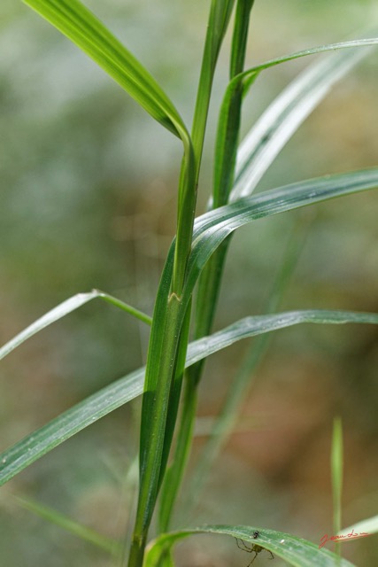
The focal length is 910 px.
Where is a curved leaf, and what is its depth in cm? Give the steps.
Pixel: (264, 541)
Opposite edges: (152, 541), (352, 564)
Size in the image = √((352 - 152)² + (564 - 541)²) = 201 px
Real size ≈ 5.9 cm
Depth = focal length · real size / size in the image = 910 · 5.9 / 201 = 26.7 cm
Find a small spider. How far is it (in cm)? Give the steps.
Pixel: (252, 547)
Opposite edges: (235, 539), (273, 558)
Size in the image = √((273 - 235)² + (558 - 539)²) = 42 px
Real size ≈ 1.4 cm
Depth = focal length · real size / size in the image = 910 · 1.4 / 42 = 30.3 cm
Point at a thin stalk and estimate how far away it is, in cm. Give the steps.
Pixel: (336, 479)
Opposite edges: (336, 417), (338, 555)
Size in the image = √((338 - 336)² + (555 - 417)²) = 138 px
Real size ≈ 4.4 cm
Depth = focal length · real size / size in the image = 910 · 4.4 / 138 = 29.0 cm
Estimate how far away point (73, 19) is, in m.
0.238
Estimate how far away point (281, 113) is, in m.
0.354
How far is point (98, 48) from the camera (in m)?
0.244
